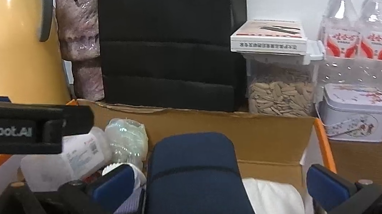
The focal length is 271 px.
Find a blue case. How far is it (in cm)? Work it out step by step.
Pixel: (198, 183)
Edge pixels: (146, 186), (244, 186)
Span in the image = 244 - 146 = 98 px
True span ≈ 6.6 cm
Depth = focal length * true span / span in the image = 271 * 6.6 / 98 = 18.3 cm
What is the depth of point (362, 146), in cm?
35.7
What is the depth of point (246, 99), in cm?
44.0
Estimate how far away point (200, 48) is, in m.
0.400
